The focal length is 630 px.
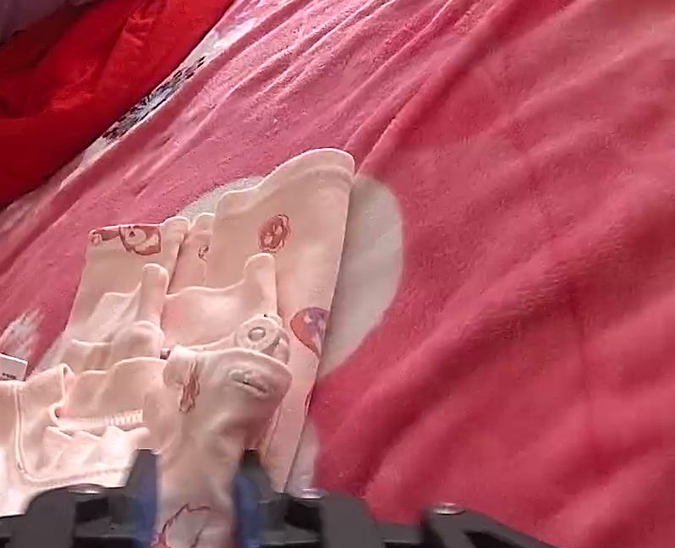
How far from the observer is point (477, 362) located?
160 mm

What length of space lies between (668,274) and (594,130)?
6.4 centimetres

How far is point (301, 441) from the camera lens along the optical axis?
176 mm

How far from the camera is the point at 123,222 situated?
1.195ft

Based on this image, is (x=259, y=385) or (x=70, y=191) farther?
(x=70, y=191)

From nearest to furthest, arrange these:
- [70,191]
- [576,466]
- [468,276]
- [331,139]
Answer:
[576,466] < [468,276] < [331,139] < [70,191]

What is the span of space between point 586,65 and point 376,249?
105mm

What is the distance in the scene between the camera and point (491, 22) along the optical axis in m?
0.252

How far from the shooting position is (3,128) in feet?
1.907

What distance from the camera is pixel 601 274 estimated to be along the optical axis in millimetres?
153

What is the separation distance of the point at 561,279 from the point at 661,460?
5.8 centimetres

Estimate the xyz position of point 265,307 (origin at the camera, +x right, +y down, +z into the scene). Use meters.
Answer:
(-0.024, 0.011, 0.212)

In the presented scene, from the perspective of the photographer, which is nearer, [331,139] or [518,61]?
[518,61]

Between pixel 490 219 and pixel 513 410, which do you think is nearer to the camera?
pixel 513 410

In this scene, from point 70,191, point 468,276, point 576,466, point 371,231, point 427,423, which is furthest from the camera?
point 70,191

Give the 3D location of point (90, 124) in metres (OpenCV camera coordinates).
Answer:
(-0.240, -0.153, 0.583)

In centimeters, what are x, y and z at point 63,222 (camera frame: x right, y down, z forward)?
(-20.3, -4.1, 44.0)

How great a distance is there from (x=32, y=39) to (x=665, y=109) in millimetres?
627

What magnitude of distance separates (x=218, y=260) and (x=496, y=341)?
0.401 feet

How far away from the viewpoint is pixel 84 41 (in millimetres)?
598

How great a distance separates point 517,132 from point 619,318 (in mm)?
89

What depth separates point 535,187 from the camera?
0.615 ft

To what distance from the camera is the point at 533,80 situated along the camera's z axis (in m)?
0.222
